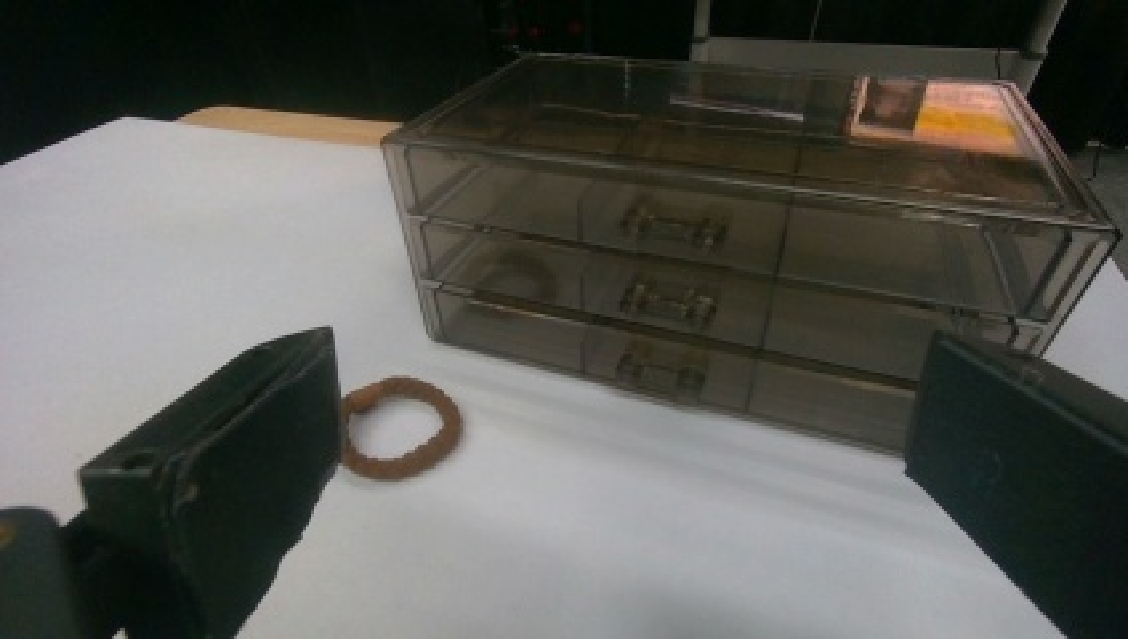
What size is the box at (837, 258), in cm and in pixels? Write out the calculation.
Physical size ≈ 23.3 cm
Endpoints: (405, 231), (1093, 275)
Size in pixels = √((1093 − 405)² + (275 − 231)²) = 689 px
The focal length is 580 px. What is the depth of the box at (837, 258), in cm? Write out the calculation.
Depth = focal length × physical size / size in pixels = 580 × 23.3 / 689 = 19.6 cm
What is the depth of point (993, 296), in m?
0.173
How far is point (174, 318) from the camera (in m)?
0.313
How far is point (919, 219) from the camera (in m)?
0.167
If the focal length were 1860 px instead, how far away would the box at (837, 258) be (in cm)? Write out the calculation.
Depth = focal length × physical size / size in pixels = 1860 × 23.3 / 689 = 62.9 cm
